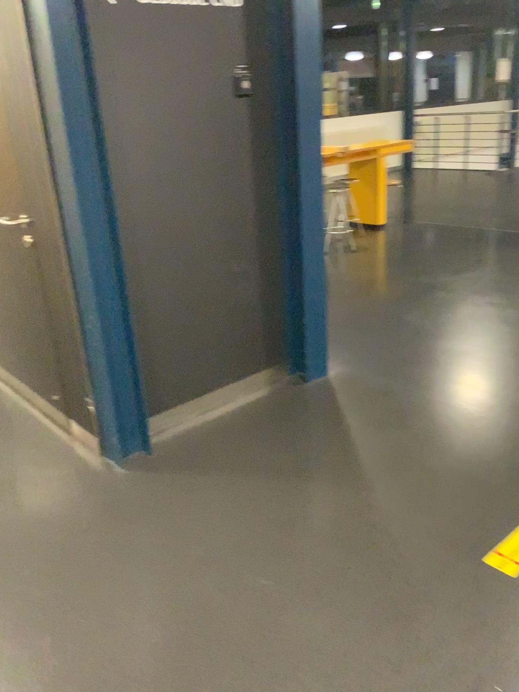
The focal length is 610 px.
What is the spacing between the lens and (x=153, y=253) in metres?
2.59

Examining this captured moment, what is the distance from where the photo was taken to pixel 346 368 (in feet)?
11.2

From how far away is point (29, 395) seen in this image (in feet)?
11.1

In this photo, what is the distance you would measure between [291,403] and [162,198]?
118 cm

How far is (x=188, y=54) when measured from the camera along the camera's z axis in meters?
2.46

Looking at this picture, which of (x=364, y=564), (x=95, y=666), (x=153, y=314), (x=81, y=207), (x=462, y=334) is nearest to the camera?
(x=95, y=666)

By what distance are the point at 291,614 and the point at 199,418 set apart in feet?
4.14

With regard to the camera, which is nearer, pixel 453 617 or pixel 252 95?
pixel 453 617

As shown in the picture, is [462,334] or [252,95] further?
[462,334]

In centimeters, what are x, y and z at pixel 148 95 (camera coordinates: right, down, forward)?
(-44, -99, 239)

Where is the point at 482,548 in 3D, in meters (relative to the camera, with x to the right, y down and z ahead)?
(0.73, 0.66, 2.03)

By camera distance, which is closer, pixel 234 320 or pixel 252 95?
pixel 252 95

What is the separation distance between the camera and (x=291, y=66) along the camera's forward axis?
279 cm

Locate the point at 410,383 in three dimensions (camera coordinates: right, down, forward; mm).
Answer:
(782, 194, 3187)

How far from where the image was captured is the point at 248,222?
9.46 ft

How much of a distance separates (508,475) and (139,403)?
152 cm

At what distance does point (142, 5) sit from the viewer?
2261mm

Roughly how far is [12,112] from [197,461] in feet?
5.40

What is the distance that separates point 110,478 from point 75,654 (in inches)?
34.4

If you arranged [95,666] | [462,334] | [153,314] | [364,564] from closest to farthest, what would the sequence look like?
1. [95,666]
2. [364,564]
3. [153,314]
4. [462,334]

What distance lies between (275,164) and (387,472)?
1502 mm

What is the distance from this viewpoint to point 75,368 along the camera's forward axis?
280cm

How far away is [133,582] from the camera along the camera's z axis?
1.99 m
